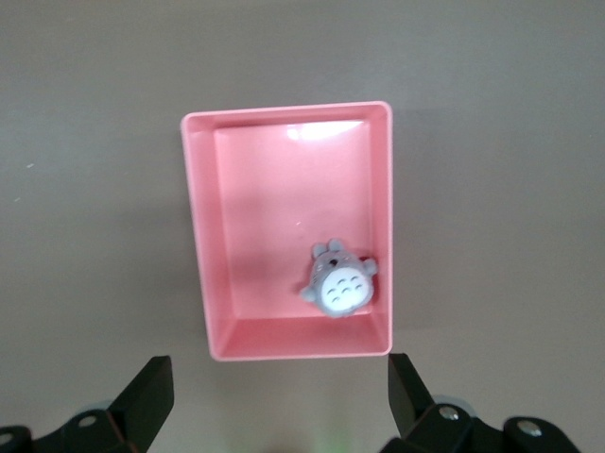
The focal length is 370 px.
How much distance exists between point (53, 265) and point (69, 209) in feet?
0.323

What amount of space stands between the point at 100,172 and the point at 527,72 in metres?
0.613

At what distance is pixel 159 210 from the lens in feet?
1.784

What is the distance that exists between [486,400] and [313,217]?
422 mm

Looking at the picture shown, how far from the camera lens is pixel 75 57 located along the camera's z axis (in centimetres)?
49.8

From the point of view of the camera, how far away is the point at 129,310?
1.907ft

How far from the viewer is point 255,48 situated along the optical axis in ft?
1.608

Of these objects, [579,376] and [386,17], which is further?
[579,376]

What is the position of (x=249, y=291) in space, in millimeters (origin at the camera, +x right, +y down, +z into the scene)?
(-87, 99, 572)

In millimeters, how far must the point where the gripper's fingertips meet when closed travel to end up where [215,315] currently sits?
359

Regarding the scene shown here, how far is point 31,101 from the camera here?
0.513 metres

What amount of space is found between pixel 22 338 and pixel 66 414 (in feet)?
0.508

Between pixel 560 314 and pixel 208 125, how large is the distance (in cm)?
59.4

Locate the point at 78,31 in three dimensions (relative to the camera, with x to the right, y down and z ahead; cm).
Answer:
(-30.6, -26.7, 49.1)

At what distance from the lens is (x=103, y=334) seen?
59.2 centimetres

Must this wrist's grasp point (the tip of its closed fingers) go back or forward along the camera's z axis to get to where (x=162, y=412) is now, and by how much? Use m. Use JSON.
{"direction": "back", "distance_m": 0.024}

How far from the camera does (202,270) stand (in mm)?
464

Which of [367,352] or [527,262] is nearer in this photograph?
[367,352]

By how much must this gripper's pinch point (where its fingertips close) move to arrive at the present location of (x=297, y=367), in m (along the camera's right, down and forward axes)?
(-0.001, 0.168, 0.432)

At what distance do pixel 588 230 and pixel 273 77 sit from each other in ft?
1.660

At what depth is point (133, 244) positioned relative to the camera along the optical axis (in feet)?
1.826

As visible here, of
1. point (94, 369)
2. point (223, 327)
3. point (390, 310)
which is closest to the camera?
point (390, 310)

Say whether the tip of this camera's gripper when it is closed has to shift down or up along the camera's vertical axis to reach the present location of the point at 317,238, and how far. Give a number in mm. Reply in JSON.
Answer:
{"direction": "up", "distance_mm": 44}

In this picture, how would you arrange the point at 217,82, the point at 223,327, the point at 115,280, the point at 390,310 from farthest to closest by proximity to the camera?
the point at 115,280 > the point at 223,327 > the point at 217,82 > the point at 390,310

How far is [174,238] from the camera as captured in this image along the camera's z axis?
1.813 ft

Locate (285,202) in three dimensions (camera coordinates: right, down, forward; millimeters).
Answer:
(-27, -38, 537)

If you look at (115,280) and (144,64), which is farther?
(115,280)
